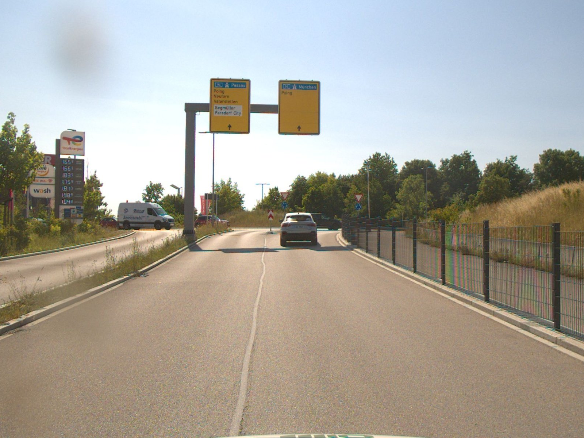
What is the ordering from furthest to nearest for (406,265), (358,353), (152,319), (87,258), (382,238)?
1. (87,258)
2. (382,238)
3. (406,265)
4. (152,319)
5. (358,353)

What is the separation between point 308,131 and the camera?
3376 centimetres

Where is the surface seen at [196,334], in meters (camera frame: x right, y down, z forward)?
(-1.24, 1.45, 7.74)

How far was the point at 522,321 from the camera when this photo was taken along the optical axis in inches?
329

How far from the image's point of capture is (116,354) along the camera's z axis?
21.9ft

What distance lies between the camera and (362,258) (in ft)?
67.5

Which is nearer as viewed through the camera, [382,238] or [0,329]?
[0,329]

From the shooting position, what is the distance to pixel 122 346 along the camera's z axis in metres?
7.10

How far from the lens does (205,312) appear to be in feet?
31.5

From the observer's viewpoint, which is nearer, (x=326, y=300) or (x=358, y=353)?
(x=358, y=353)

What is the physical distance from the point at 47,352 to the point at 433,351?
4494mm

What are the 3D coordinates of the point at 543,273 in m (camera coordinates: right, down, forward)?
(7.05, 1.46, 16.48)

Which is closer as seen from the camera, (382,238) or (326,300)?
(326,300)

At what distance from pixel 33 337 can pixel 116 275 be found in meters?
6.81

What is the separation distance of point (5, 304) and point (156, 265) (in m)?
8.27

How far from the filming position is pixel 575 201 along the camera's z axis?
95.1 ft

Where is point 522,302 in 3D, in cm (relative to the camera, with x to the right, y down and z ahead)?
(417, 143, 1062)

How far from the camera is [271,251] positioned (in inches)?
973

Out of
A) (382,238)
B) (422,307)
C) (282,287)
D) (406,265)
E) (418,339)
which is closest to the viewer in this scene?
(418,339)

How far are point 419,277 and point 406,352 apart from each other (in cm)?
761

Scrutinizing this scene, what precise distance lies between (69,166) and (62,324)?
28411 millimetres

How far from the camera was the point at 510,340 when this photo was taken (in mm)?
7258

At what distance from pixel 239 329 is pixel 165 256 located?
1423cm
